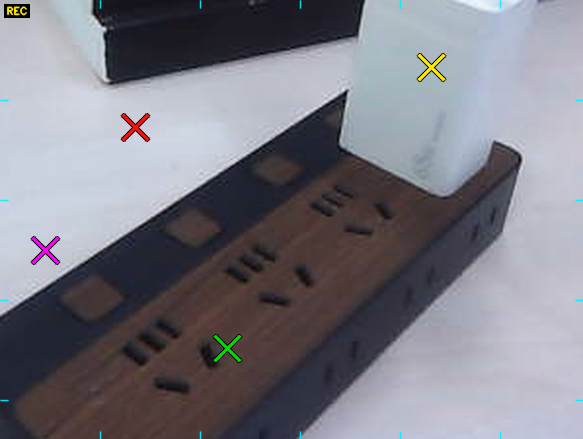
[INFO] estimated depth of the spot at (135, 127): 360mm
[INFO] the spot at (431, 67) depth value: 271mm
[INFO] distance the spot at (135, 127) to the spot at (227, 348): 153mm
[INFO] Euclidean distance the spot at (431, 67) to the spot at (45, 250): 141mm
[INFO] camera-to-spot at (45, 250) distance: 298mm
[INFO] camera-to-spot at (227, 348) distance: 232mm
